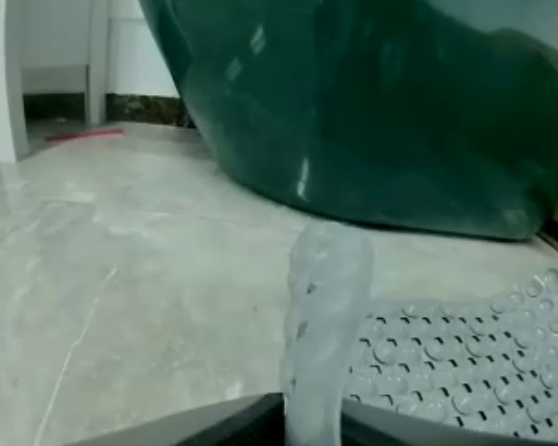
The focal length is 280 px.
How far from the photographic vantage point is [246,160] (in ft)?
1.40

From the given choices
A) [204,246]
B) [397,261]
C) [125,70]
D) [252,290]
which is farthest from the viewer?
[125,70]

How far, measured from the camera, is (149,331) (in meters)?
0.19

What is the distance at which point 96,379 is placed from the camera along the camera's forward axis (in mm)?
149

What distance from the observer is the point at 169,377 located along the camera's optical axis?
0.537 ft

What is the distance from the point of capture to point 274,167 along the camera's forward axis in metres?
0.41

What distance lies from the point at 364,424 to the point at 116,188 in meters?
0.46

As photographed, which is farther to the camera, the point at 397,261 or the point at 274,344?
the point at 397,261

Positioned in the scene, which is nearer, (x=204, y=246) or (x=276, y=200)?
(x=204, y=246)

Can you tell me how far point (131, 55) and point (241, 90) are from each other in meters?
0.67

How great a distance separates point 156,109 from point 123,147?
295mm

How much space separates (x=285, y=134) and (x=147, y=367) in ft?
1.04

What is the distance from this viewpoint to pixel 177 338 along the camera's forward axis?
194mm

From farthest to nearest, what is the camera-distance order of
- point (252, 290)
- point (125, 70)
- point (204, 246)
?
point (125, 70) > point (204, 246) > point (252, 290)

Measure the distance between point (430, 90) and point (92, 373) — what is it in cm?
44.1

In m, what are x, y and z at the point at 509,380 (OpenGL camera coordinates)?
(0.220, -0.144, -0.189)

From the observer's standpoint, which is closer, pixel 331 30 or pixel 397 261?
pixel 331 30

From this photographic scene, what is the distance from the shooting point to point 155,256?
27.9cm

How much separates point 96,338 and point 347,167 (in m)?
0.35

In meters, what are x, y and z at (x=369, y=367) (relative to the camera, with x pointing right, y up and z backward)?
(0.072, -0.114, -0.194)

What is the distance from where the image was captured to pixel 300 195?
422 millimetres

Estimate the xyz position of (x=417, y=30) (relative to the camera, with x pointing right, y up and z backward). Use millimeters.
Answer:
(151, 221, -266)

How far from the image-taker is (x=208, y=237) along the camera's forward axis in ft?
1.07
